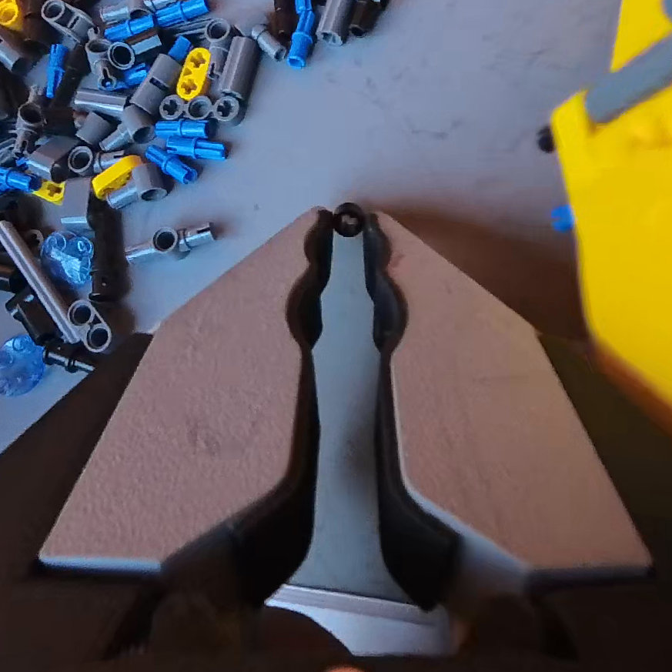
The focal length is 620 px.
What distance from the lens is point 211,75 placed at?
164 mm

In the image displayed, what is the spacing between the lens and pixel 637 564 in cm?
6.6

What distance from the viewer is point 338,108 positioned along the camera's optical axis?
6.24 inches

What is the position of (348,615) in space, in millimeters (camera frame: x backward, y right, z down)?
(-142, 3, 60)

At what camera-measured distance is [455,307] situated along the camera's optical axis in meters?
0.101

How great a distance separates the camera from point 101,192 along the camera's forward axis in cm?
16.4

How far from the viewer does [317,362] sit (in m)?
0.151

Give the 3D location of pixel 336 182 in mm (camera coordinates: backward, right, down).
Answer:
(-156, 0, -41)

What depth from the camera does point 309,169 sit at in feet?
0.519

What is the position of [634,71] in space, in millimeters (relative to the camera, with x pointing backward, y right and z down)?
(-90, 45, -41)

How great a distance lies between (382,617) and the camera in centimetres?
14.0

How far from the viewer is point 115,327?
164 mm
